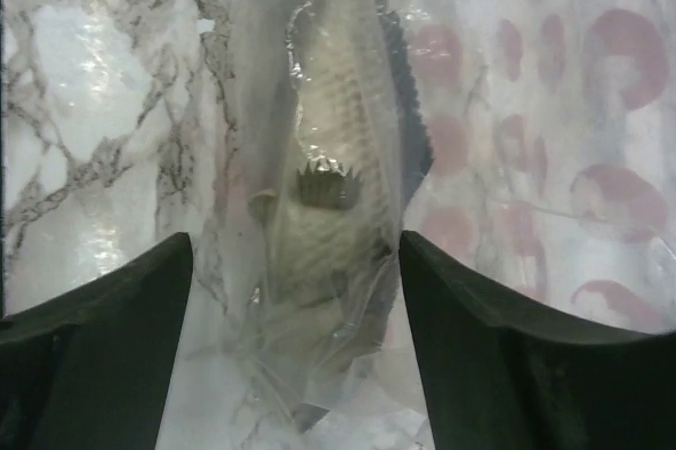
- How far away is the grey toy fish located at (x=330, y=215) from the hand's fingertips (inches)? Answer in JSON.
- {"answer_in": 0.9}
